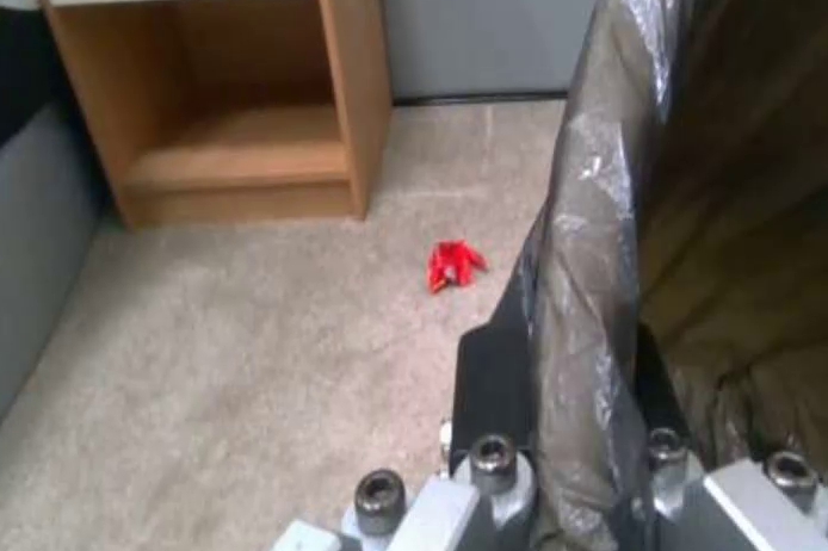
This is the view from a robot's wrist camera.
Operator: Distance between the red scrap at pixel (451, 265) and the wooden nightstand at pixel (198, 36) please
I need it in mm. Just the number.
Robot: 685
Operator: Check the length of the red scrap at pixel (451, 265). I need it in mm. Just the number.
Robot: 85
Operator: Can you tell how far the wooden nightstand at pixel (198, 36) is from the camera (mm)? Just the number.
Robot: 1151
